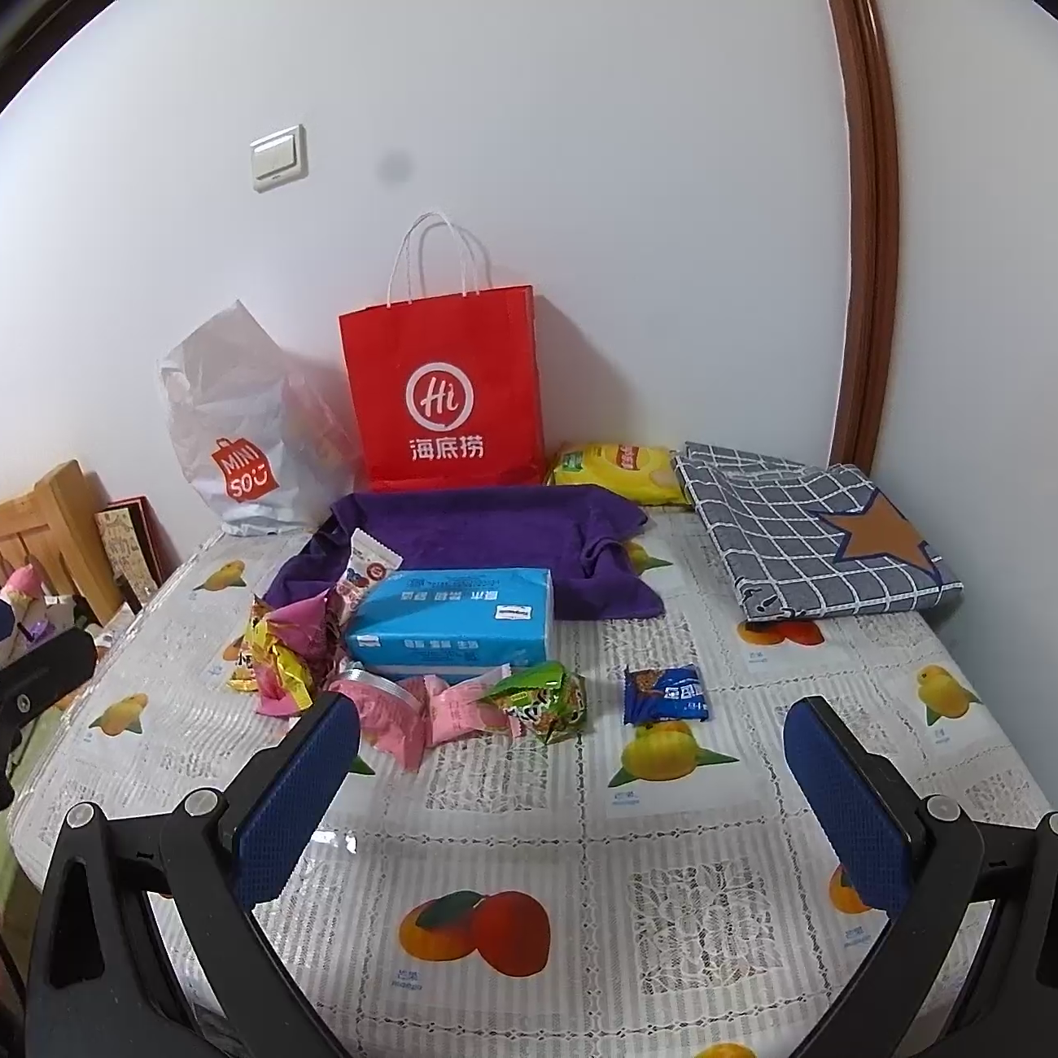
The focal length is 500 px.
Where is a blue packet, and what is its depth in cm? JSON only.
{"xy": [665, 692], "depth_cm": 35.0}
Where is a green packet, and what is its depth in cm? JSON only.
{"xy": [543, 701], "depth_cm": 31.4}
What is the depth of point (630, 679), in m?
0.366
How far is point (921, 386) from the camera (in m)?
0.495
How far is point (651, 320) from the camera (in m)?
0.609
